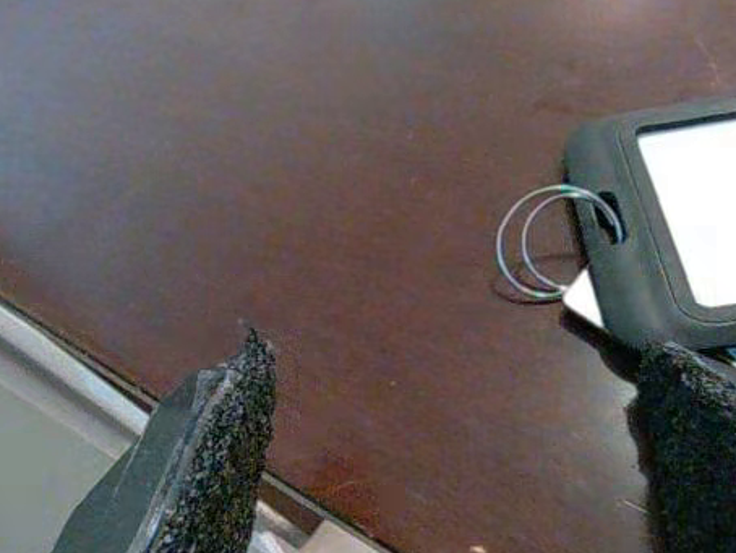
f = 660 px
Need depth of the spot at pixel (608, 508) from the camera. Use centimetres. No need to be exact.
approximately 10 centimetres
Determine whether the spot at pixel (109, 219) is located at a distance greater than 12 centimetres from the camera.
yes
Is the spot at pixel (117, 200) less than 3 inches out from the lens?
no
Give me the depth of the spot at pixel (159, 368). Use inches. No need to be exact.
approximately 5 inches
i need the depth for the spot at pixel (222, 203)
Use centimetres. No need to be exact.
approximately 17 centimetres
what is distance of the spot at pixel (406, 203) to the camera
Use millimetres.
approximately 150 millimetres
